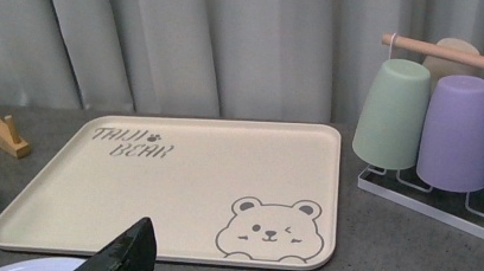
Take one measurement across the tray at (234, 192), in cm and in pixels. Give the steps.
Actual size ≈ 38.0 cm
Edge pixels: (31, 181), (336, 199)
Size in the image = √((336 - 31)² + (199 - 181)²) = 306 px
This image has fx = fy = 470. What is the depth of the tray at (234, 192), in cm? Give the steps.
Depth = focal length × actual size / size in the image = 470 × 38.0 / 306 = 58.4 cm
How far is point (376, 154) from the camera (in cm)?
52.3
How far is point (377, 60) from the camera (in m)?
0.68
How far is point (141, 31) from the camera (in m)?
0.69
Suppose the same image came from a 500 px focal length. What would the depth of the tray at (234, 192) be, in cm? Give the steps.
Depth = focal length × actual size / size in the image = 500 × 38.0 / 306 = 62.1 cm
